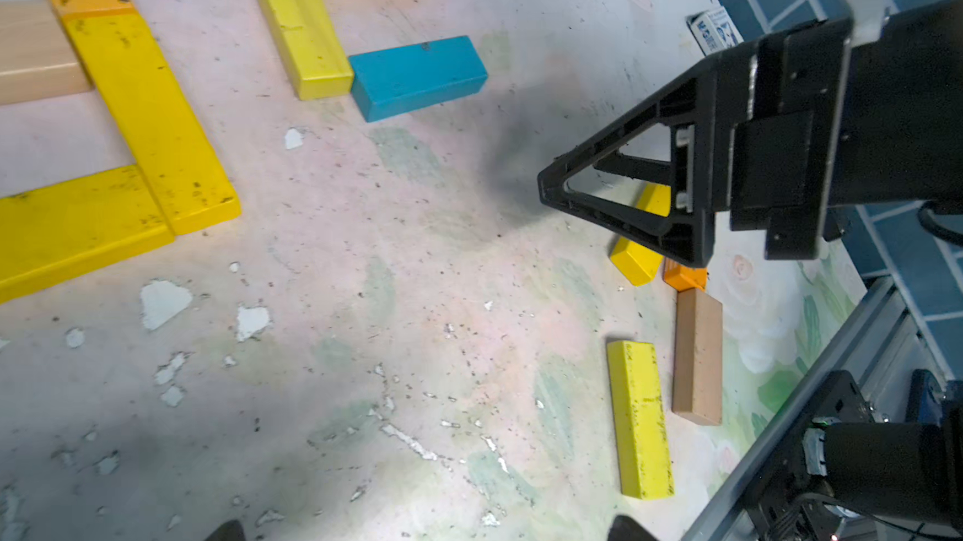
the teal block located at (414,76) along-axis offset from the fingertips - 18.6 cm.
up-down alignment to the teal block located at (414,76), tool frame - Up: 10.5 cm.
